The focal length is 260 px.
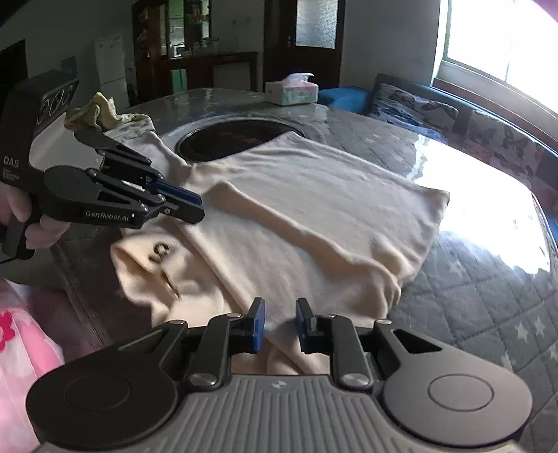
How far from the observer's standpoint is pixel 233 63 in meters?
2.383

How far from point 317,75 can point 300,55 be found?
13.59 inches

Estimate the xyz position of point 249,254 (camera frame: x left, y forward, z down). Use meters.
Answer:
(0.025, 0.211, 0.012)

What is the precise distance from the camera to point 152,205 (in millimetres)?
189

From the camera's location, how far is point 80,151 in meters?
0.160

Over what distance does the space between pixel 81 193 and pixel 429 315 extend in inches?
11.01

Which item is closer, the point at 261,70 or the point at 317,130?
the point at 317,130

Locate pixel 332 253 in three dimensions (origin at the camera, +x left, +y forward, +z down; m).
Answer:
(-0.043, 0.206, 0.011)

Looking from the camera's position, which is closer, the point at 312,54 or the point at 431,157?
the point at 431,157

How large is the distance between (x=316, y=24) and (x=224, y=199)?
2945 mm

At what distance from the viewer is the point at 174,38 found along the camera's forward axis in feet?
10.814

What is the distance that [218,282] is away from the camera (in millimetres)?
189

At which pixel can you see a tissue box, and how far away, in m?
[292,89], 0.603 m

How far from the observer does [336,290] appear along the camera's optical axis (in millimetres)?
184

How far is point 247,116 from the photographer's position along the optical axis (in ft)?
1.813

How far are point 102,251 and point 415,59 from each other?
226.6cm

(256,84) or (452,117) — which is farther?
(256,84)

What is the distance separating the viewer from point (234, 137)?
0.455 m
